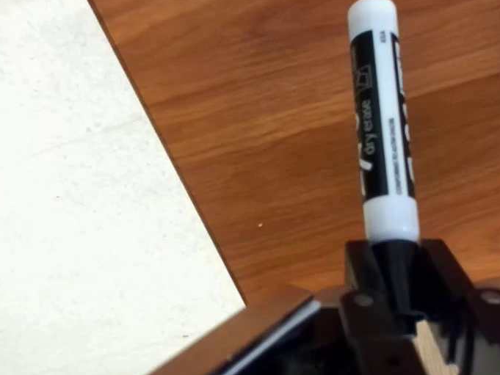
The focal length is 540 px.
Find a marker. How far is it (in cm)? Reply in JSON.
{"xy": [388, 203], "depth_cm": 16.8}
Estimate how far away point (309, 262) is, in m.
0.376
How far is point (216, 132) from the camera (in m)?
0.325
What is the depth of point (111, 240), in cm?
125.4
